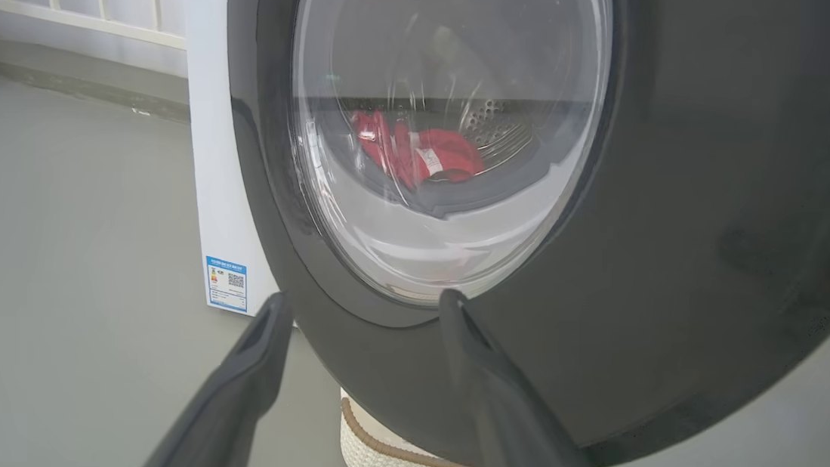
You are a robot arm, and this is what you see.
<question>teleop here, will the blue label at (227, 284) fit between the pads at 12cm open? (yes/no)</question>
<answer>Yes</answer>
<question>distance the blue label at (227, 284) and the white railing at (72, 8)
I need it in centimetres. Number only.</question>
<answer>107.4</answer>
<question>Of the blue label at (227, 284) and the white railing at (72, 8), which one is farther from the camera?</question>
<answer>white railing</answer>
